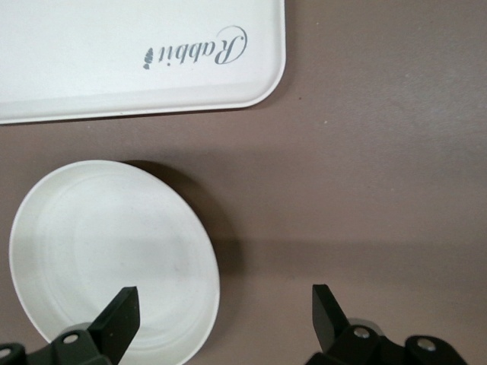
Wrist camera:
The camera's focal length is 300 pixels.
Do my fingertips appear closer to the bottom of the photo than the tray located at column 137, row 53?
Yes.
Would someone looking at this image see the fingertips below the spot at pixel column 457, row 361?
No.
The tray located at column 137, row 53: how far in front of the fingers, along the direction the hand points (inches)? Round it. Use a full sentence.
Counting only the direction the gripper points, the tray located at column 137, row 53 is ahead of the jaw tips by 4 inches.
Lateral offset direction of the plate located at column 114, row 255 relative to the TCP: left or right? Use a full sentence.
Measured against the claw, the plate located at column 114, row 255 lies left.
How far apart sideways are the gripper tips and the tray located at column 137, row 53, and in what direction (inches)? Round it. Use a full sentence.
Laterally, the tray located at column 137, row 53 lies away from the gripper tips by 3 inches left.
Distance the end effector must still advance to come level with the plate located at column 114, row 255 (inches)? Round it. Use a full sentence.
Measured along the approach axis, the fingertips are short of the plate located at column 114, row 255 by 4 inches.
